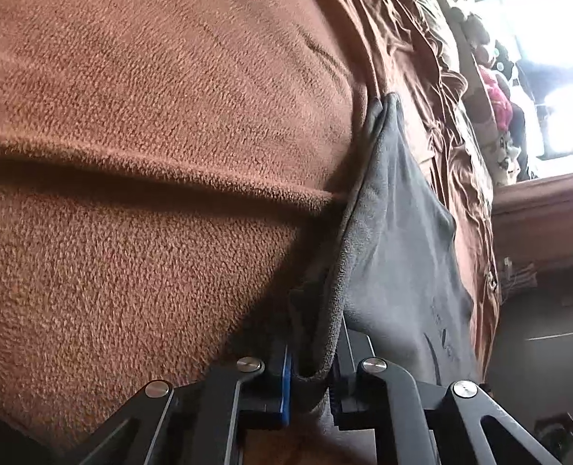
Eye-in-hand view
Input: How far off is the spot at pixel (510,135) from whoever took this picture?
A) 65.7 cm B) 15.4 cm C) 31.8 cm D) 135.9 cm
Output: D)
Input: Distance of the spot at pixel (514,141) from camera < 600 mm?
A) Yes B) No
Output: B)
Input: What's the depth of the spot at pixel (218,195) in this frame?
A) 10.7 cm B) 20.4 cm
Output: A)
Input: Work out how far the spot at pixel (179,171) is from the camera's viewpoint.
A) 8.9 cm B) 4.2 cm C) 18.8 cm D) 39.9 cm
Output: A)
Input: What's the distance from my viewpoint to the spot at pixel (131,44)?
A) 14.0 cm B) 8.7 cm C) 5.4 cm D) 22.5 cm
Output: B)
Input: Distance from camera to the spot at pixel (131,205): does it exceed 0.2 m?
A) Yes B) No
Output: B)
